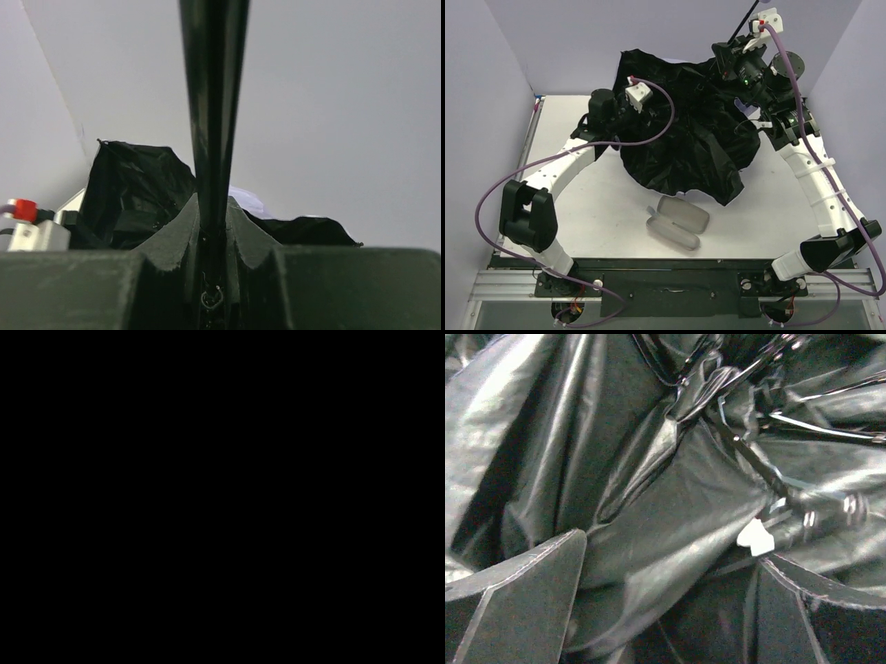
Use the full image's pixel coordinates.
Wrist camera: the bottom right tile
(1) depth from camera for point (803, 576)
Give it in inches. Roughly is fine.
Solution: Approx. 3 inches
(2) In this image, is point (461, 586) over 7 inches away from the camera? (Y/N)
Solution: N
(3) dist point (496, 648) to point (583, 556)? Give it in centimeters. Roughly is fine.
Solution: Approx. 7 centimeters
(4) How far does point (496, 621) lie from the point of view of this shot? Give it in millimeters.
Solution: Approx. 74 millimeters
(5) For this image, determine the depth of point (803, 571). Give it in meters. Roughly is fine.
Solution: Approx. 0.09 meters
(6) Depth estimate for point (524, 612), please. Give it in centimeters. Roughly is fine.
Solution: Approx. 9 centimeters
